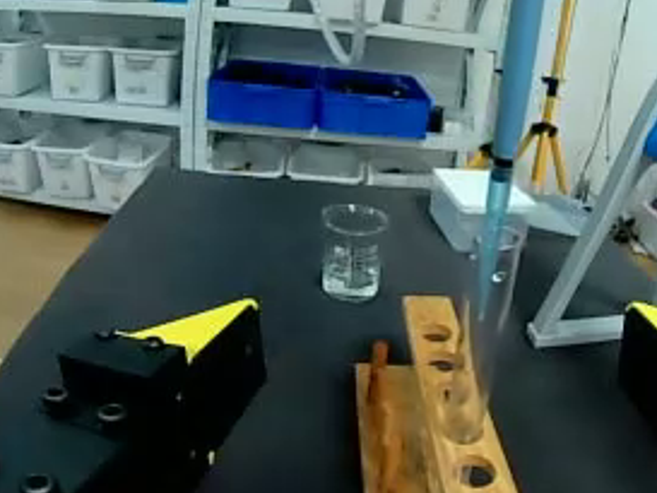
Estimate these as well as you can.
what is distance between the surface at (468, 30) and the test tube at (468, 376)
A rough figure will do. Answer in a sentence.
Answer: Measured in 3D, the distance from the surface at (468, 30) to the test tube at (468, 376) is 7 feet.
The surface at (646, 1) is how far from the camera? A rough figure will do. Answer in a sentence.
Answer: Relative to the camera, the surface at (646, 1) sits at a depth of 7 feet.
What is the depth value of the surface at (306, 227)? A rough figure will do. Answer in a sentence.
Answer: The surface at (306, 227) has a depth from the camera of 2 feet.
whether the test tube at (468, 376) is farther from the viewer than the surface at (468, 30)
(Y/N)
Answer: N.
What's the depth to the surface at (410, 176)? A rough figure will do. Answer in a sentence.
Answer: The surface at (410, 176) sits 7 feet from the camera.
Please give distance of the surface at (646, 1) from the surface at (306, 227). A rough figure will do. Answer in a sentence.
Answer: The distance separating the surface at (646, 1) and the surface at (306, 227) is roughly 8 feet.
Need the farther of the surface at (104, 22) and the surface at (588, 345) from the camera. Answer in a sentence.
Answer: Of the two, the surface at (104, 22) and the surface at (588, 345), the farther is the surface at (104, 22).
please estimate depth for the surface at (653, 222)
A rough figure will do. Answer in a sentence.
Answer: The z-distance from the camera to the surface at (653, 222) is 7 feet.
